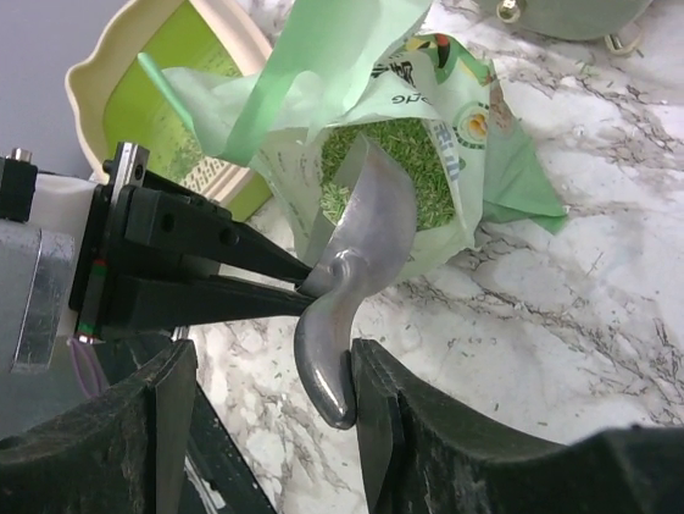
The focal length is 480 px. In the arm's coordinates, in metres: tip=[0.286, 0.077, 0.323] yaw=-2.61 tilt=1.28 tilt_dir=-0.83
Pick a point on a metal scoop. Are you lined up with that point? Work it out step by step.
Metal scoop: at (365, 254)
Spot straight below the gripper: (297, 353)
Offset right in the image ≈ 0.001 m
Offset up in the image ≈ 0.054 m
Image right, in the arm's axes = (cos(yaw), sin(yaw)) = (cos(-2.61), sin(-2.61)) = (-0.862, -0.507)
Image up, in the arm's axes = (-sin(yaw), cos(yaw)) = (0.507, -0.862)
Move = offset right * image right + offset up * image up = 0.001 * (-0.862, -0.507) + 0.054 * (0.507, -0.862) = (0.027, -0.047) m
Target = tip + move = (0.286, 0.077) + (0.027, -0.047) = (0.313, 0.030) m
Distance to move = sqrt(0.027^2 + (-0.047)^2) = 0.054 m
Lined up (within 0.02 m)? 0.054 >= 0.02, so no
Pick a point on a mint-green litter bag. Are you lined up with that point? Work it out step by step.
Mint-green litter bag: at (346, 65)
Spot straight below the gripper: (297, 353)
Offset right in the image ≈ -0.012 m, after correcting for the viewing angle (in raw pixels, the point is right of the landing spot)
Offset up in the image ≈ 0.185 m
Image right, in the arm's axes = (cos(yaw), sin(yaw)) = (cos(-2.61), sin(-2.61)) = (-0.862, -0.507)
Image up, in the arm's axes = (-sin(yaw), cos(yaw)) = (0.507, -0.862)
Move = offset right * image right + offset up * image up = -0.012 * (-0.862, -0.507) + 0.185 * (0.507, -0.862) = (0.104, -0.153) m
Target = tip + move = (0.286, 0.077) + (0.104, -0.153) = (0.390, -0.076) m
Distance to move = sqrt(0.104^2 + (-0.153)^2) = 0.185 m
Lined up (within 0.02 m)? 0.185 >= 0.02, so no
